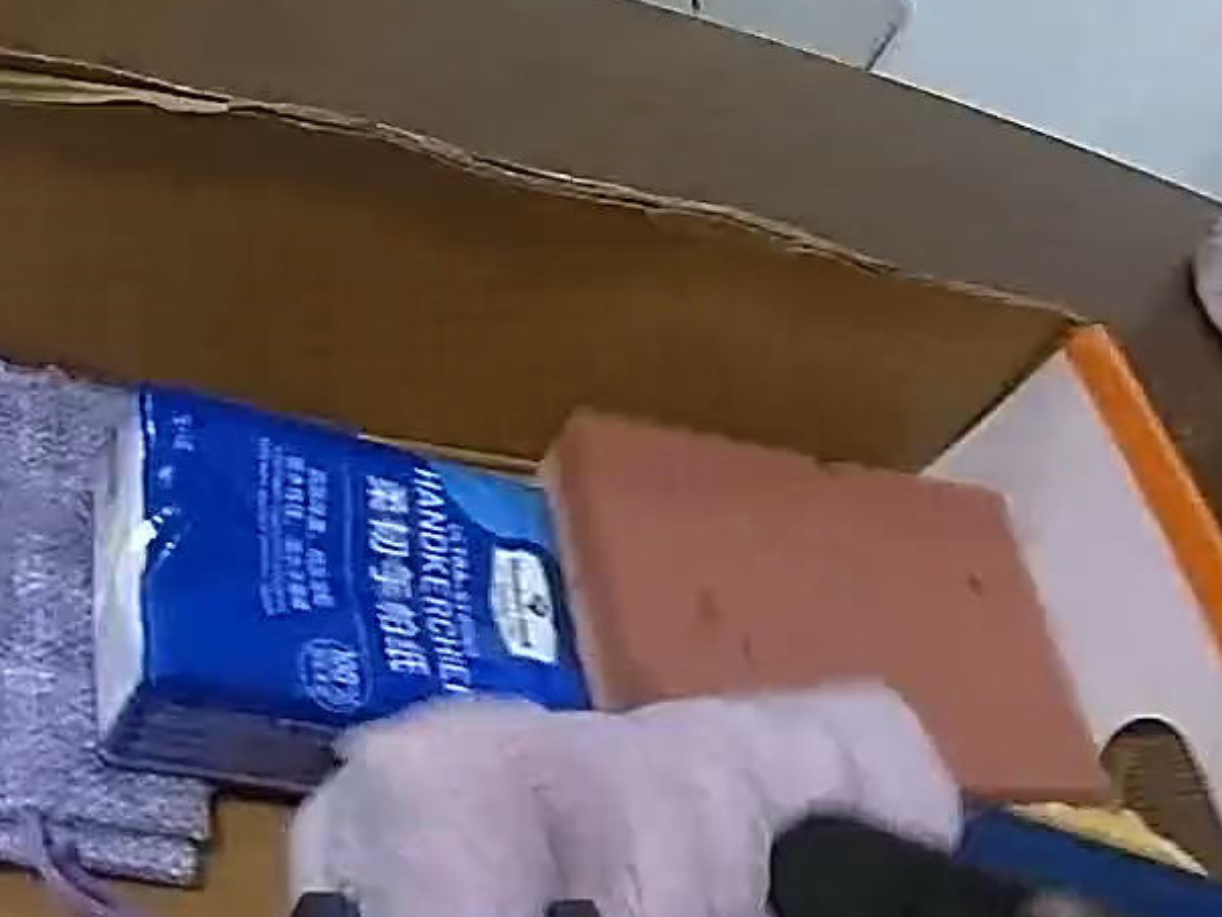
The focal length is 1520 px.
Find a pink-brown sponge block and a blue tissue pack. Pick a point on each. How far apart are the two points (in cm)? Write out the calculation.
Pink-brown sponge block: pixel (808, 588), depth ≈ 25.1 cm
Blue tissue pack: pixel (344, 588), depth ≈ 21.2 cm
Offset across the image ≈ 7.5 cm
Depth offset = 25.1 - 21.2 = 3.9 cm
Distance = √(offset across the image² + depth offset²) = √(7.5² + 3.9²) = 8.5 cm
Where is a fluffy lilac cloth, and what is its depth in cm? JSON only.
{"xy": [607, 814], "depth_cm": 15.8}
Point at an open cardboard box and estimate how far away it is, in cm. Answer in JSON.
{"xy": [100, 225], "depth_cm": 22.1}
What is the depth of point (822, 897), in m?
0.151
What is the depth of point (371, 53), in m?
0.362
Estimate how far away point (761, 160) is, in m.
0.412
